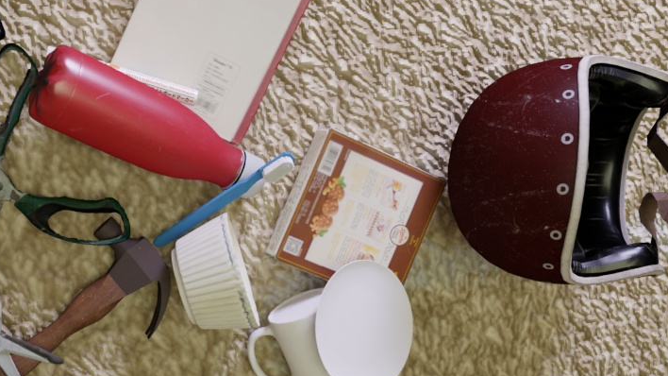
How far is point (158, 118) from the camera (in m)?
0.78
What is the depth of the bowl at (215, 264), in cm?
84.3
